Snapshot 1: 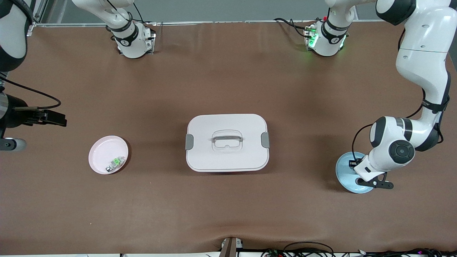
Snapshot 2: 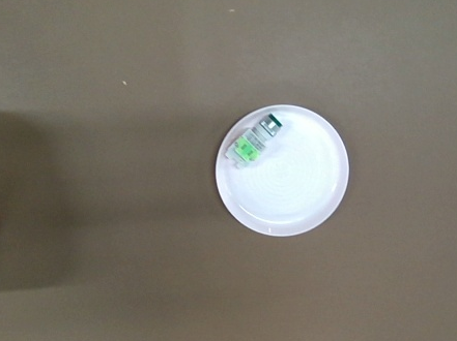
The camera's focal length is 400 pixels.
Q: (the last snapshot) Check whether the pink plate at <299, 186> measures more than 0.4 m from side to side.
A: No.
